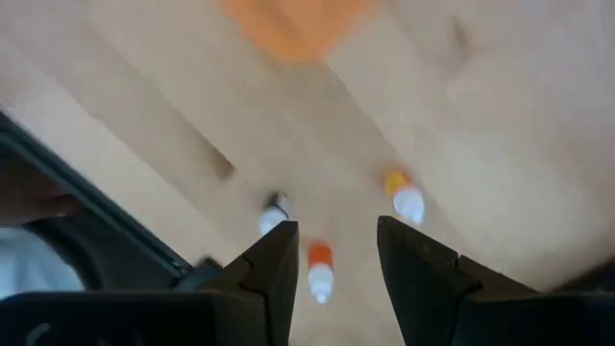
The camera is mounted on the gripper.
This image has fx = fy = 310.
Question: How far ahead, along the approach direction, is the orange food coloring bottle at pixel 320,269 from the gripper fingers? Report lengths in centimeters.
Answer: 9cm from the fingertips.

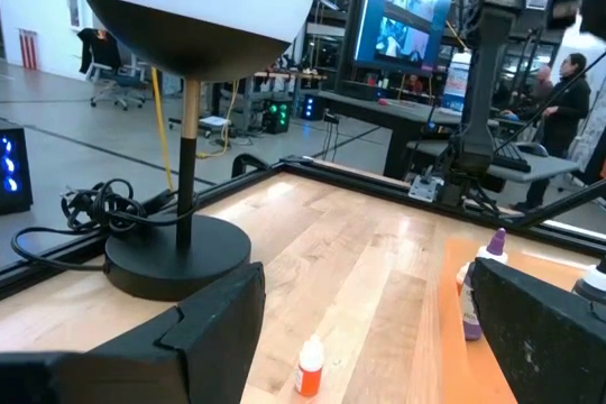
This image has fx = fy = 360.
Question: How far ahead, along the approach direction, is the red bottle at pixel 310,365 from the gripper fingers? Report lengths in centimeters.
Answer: 12cm from the fingertips.

